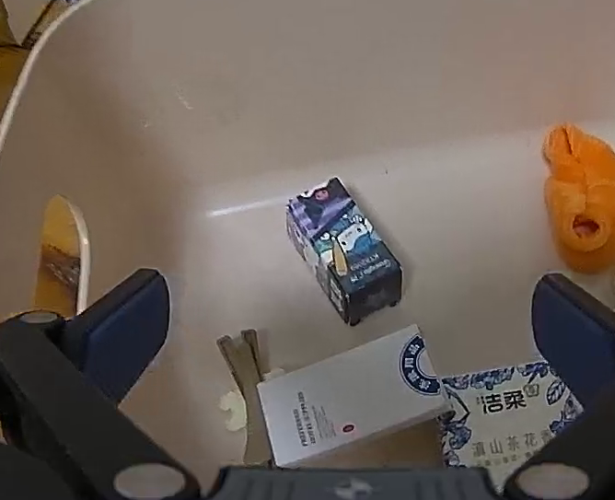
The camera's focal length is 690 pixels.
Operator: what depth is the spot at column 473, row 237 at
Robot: About 0.284 m
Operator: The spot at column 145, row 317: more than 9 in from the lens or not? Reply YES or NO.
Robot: NO
